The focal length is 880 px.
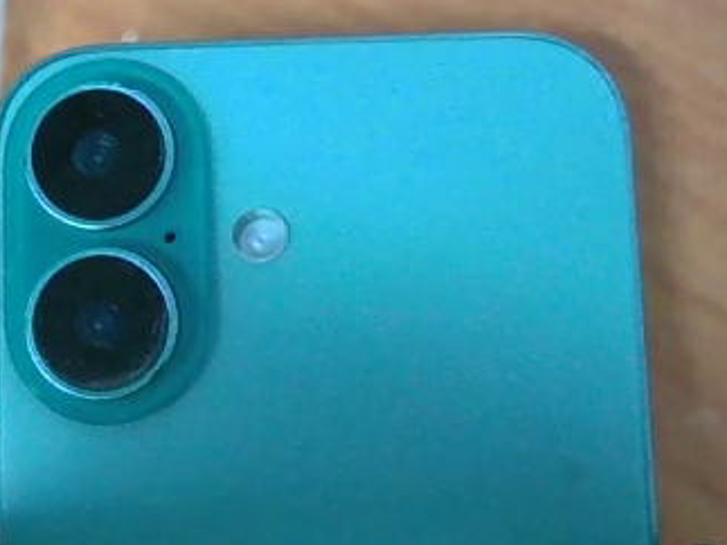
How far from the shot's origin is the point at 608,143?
0.095 metres

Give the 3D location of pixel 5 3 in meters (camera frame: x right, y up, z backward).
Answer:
(-0.052, 0.039, -0.124)

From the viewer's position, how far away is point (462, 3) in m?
0.114

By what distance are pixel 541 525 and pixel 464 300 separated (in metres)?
0.024

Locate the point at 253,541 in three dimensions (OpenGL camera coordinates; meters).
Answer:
(-0.011, -0.027, -0.088)

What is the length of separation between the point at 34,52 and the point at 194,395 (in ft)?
0.206

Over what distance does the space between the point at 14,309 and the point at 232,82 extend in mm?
33

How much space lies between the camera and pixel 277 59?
0.307ft

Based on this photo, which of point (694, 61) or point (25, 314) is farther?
point (694, 61)

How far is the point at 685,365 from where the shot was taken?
0.105m

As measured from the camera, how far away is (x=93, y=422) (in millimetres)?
87

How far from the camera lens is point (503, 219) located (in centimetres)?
9.3

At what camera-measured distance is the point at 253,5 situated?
0.388 feet

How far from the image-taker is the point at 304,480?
3.48 inches

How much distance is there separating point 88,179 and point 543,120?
0.158 feet

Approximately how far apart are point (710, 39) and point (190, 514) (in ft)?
0.269

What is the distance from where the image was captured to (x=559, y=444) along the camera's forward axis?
0.091 meters

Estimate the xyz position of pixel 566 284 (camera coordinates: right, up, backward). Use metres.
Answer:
(0.021, -0.001, -0.093)
